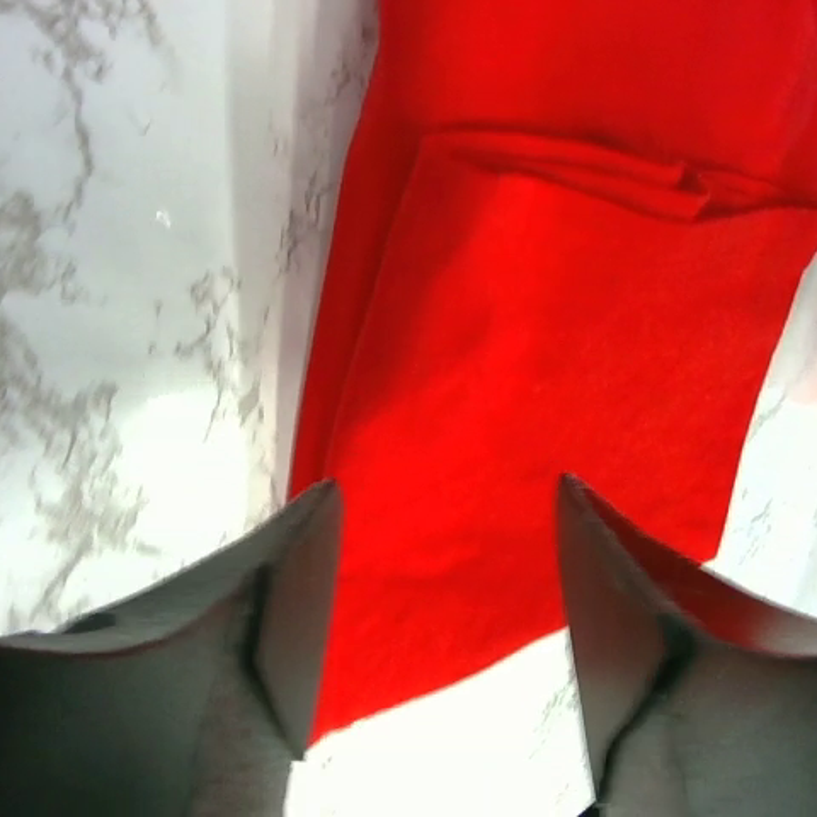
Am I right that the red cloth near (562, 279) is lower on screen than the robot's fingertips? No.
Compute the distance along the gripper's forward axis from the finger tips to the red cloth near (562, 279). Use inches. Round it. It's 3 inches.
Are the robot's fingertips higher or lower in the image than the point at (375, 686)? The robot's fingertips are higher in the image.
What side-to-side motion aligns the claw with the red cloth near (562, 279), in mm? Should be 35 millimeters right.
